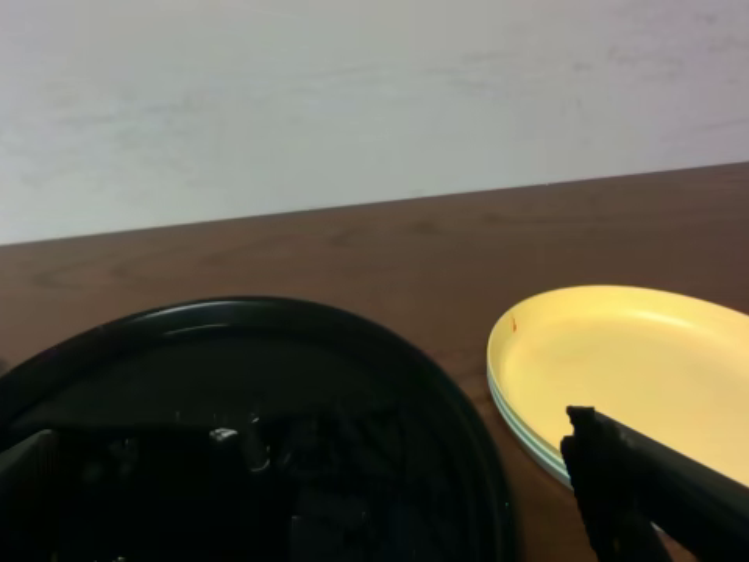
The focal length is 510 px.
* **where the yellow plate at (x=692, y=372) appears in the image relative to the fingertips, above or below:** Above.
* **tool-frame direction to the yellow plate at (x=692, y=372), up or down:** Down.
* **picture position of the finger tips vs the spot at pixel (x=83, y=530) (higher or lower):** Higher.
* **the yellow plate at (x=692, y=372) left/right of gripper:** Right.
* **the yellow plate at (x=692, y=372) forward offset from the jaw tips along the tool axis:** 7.8 inches.
